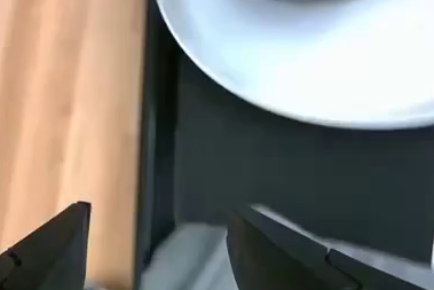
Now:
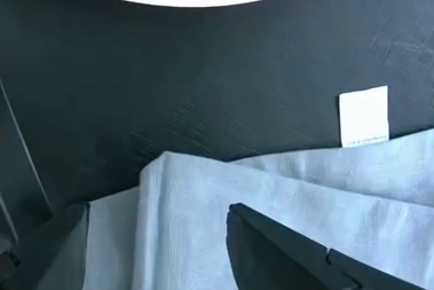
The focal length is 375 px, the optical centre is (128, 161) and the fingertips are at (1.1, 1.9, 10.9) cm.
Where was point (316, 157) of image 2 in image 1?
[395, 260]
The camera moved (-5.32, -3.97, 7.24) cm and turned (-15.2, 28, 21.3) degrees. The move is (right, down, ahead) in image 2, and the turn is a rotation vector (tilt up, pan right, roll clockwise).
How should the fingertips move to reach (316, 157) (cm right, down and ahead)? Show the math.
In image 1: (395, 260)
Lens distortion: small
With the camera's turn undone = (395, 260) rotated by (15.2, -28, -21.3) degrees = (176, 97)
Disparity in x = 176 - 316 = -140 px
Pixels from centre = 176 - 128 = 48 px
Depth = (focal length * move right - pixels from centre * move ahead) / disparity = (375 * (-5.32) - 48 * 7.24) / (-140) = (-1995 - 347.52) / (-140) = -2342.52 / (-140) = 16.7 cm
Right of the camera = (x - centre x) * depth / focal length = (316 - 128) * 16.7 / 375 = 8.4 cm
Down from the camera = (y - centre y) * depth / focal length = (157 - 161) * 16.7 / 375 = -0.2 cm
Offset = (right, down, depth) - fingertips = (8.4, -0.2, 16.7) - (1.1, 1.9, 10.9) = (7.3, -2.1, 5.8) cm
Between the fingers? no
